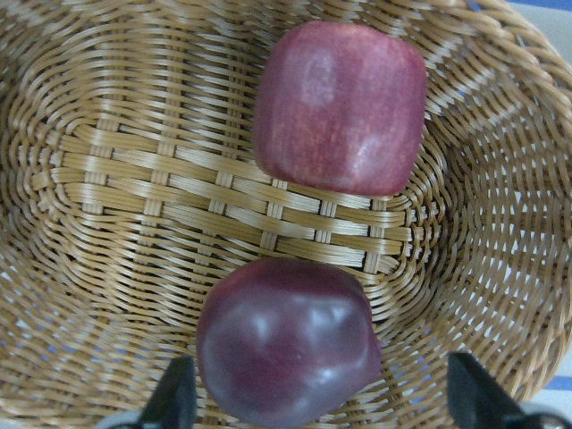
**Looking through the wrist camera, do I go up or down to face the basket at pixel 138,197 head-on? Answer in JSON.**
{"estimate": "up"}

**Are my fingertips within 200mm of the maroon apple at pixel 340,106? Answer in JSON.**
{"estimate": true}

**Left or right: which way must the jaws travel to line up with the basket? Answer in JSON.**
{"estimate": "left"}

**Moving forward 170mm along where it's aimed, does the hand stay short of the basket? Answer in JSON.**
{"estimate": false}

